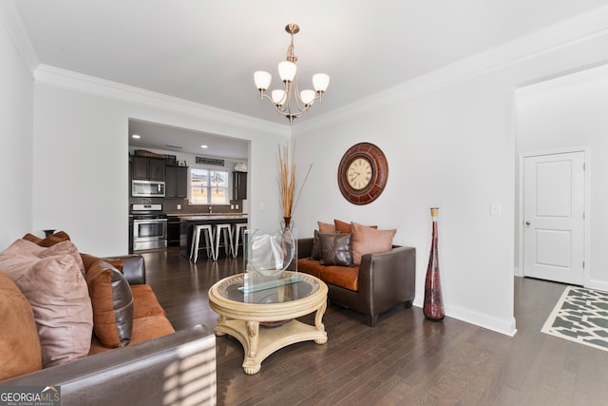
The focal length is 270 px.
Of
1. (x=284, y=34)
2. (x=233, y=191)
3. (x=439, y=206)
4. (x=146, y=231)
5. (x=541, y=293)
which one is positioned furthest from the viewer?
(x=233, y=191)

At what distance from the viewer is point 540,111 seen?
430 centimetres

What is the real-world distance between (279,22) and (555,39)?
2.28 m

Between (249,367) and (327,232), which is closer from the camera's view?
(249,367)

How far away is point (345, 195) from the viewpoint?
4.05m

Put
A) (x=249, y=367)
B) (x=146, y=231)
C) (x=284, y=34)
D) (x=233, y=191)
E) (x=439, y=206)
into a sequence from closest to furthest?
1. (x=249, y=367)
2. (x=284, y=34)
3. (x=439, y=206)
4. (x=146, y=231)
5. (x=233, y=191)

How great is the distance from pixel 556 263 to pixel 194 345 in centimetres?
528

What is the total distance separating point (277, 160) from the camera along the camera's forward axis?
5000mm

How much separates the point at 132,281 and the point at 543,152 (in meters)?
5.81

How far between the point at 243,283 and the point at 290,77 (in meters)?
1.77

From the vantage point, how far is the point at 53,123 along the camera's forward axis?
305 centimetres

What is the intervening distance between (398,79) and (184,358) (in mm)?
3326

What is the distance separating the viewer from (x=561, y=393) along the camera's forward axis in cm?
168

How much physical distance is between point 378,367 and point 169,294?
2.70 m

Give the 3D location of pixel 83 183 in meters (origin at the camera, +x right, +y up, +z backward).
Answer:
(-2.63, 0.24, -3.21)

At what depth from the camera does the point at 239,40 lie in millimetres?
2420

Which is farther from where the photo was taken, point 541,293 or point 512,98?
point 541,293

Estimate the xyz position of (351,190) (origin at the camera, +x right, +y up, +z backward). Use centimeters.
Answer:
(70, 18, -394)

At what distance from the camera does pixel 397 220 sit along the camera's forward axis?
337 cm

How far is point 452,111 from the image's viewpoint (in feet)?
9.49

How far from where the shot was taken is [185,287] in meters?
3.73

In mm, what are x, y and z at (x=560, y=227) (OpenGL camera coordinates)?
(3890, -375, -4094)
